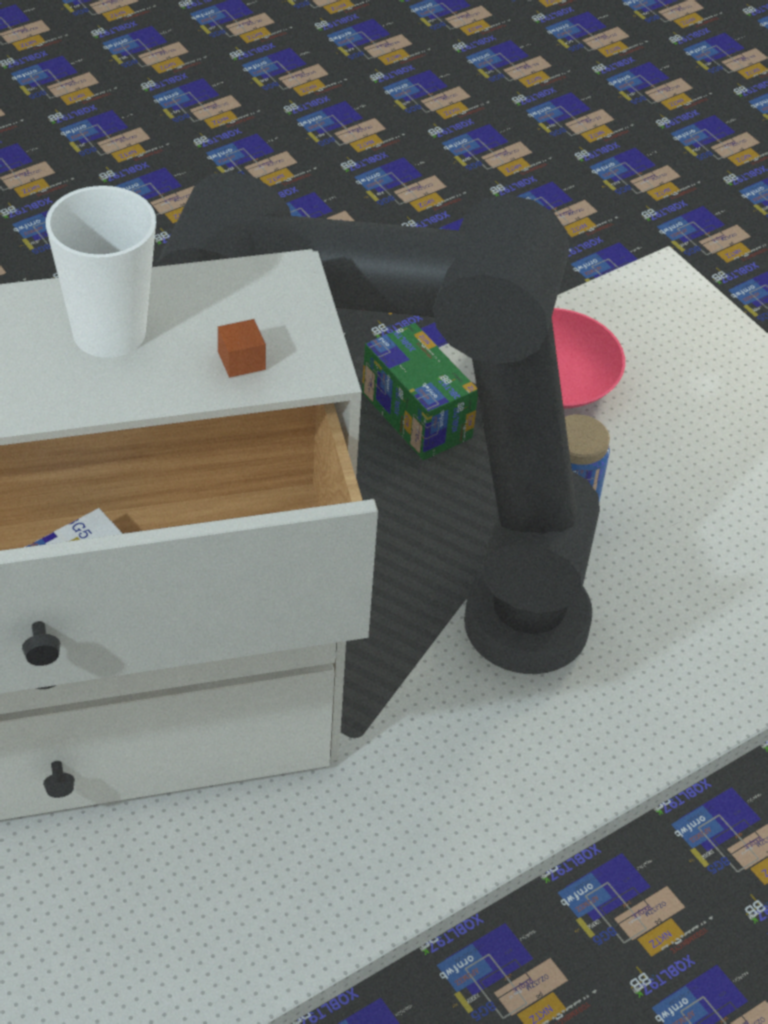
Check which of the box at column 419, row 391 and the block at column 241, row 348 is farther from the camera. box
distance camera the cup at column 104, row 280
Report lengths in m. 1.38
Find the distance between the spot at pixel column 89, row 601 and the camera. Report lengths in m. 1.38
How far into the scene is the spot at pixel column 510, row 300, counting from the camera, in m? 1.55
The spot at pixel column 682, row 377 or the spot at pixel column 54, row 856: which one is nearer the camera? spot at pixel column 54, row 856
